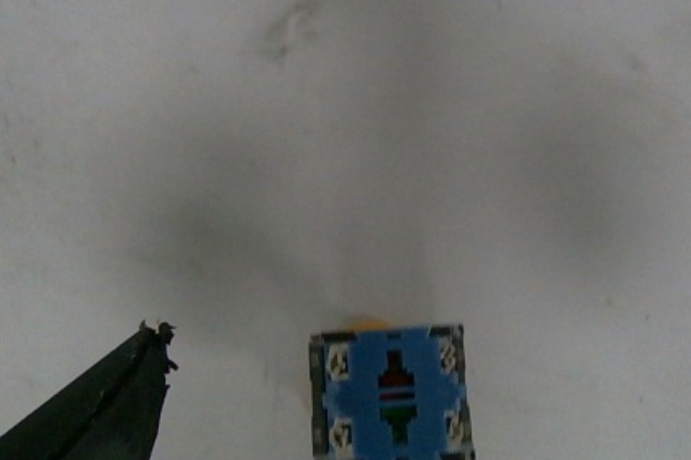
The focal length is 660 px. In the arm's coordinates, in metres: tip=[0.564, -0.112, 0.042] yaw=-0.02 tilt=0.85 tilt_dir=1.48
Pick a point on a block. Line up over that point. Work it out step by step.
Block: at (390, 403)
Spot straight below the gripper: (389, 357)
Error right in the image ≈ 0.000 m
Error up in the image ≈ -0.010 m
Image right, in the arm's axes = (cos(yaw), sin(yaw)) = (cos(-0.02), sin(-0.02)) = (1.000, -0.020)
Image up, in the arm's axes = (-sin(yaw), cos(yaw)) = (0.020, 1.000)
Move = error right × image right + error up × image up = 0.000 × (1.000, -0.020) + (-0.010) × (0.020, 1.000) = (0.000, -0.010) m
New position = tip + move = (0.564, -0.112) + (0.000, -0.010) = (0.564, -0.122) m
Length of the move = √(0.000² + (-0.010)²) = 0.010 m
Lined up before moving (within 0.02 m)? 0.010 < 0.02, so yes
